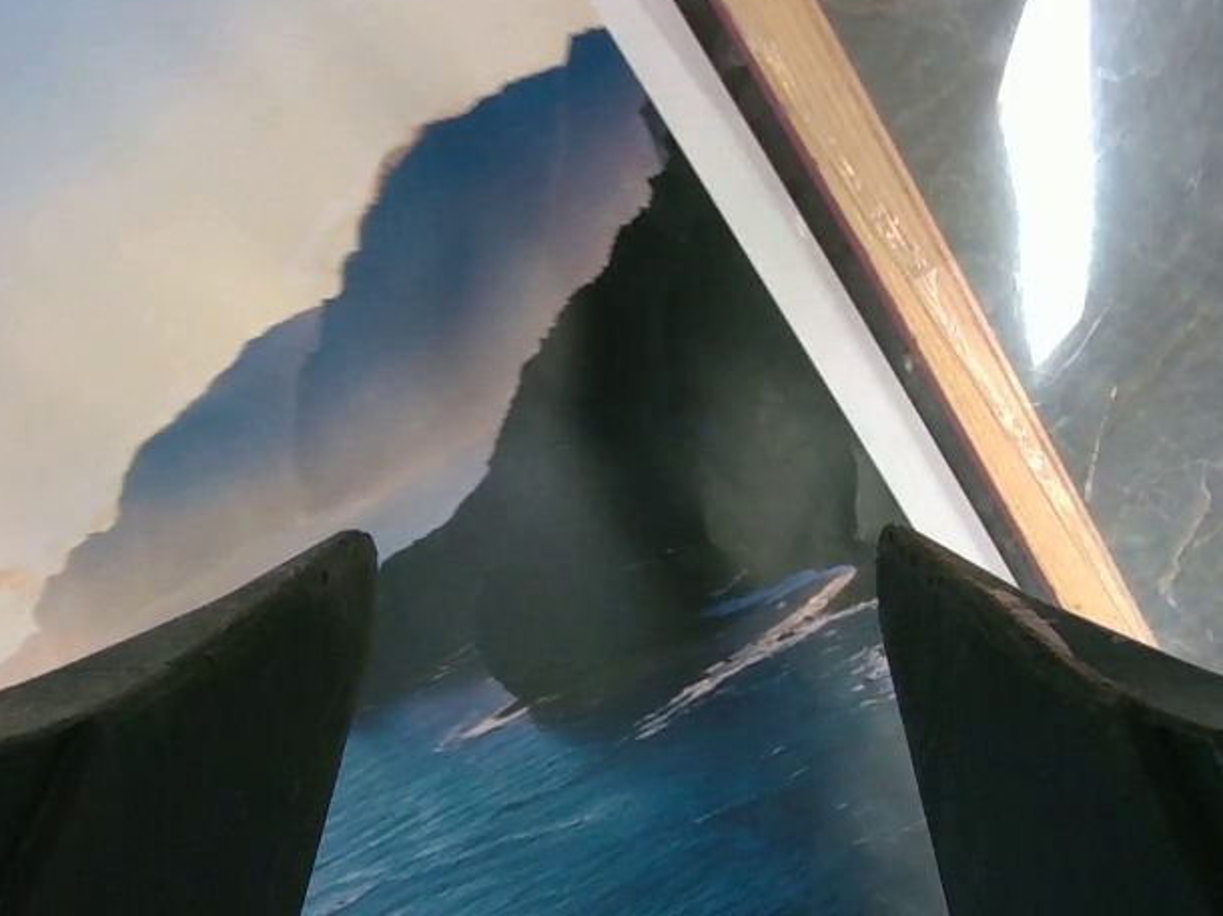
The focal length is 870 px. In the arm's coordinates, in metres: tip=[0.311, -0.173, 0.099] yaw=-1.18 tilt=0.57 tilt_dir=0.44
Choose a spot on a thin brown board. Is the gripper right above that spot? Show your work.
Thin brown board: pixel (935, 329)
Going straight down, the gripper lands at: (636, 407)
Error right in the image: about 0.078 m
Error up in the image: about 0.021 m
Image right, in the arm's axes = (cos(yaw), sin(yaw)) = (cos(-1.18), sin(-1.18)) = (0.381, -0.925)
Image up, in the arm's axes = (-sin(yaw), cos(yaw)) = (0.925, 0.381)
Move = error right * image right + error up * image up = 0.078 * (0.381, -0.925) + 0.021 * (0.925, 0.381) = (0.049, -0.064) m
Goal = tip + move = (0.311, -0.173) + (0.049, -0.064) = (0.360, -0.237) m
Distance to move = sqrt(0.049^2 + (-0.064)^2) = 0.081 m
Lined up (within 0.02 m)? 0.081 >= 0.02, so no
